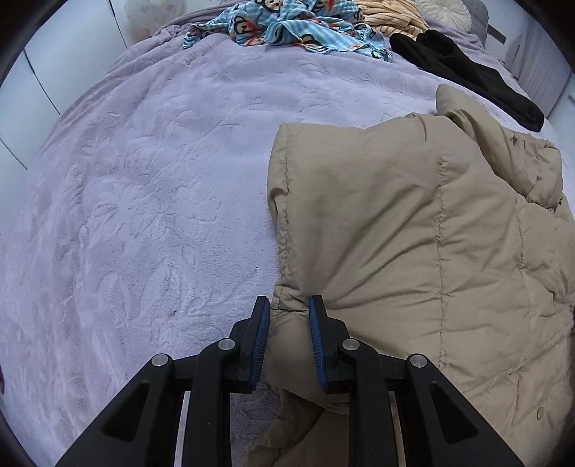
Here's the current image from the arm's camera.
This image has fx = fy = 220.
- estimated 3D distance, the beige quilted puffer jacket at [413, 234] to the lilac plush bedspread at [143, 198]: 200 millimetres
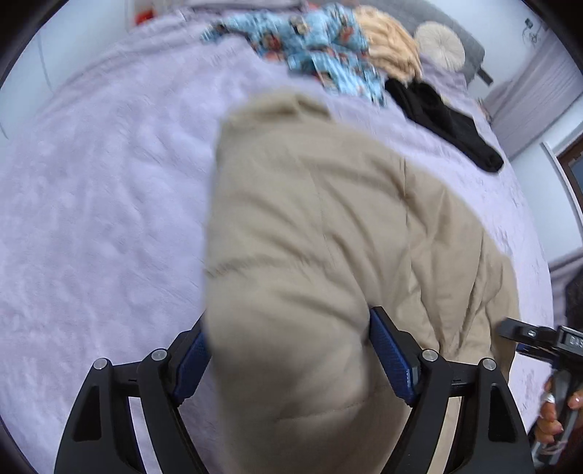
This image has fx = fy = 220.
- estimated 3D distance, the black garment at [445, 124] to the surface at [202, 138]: 578 millimetres
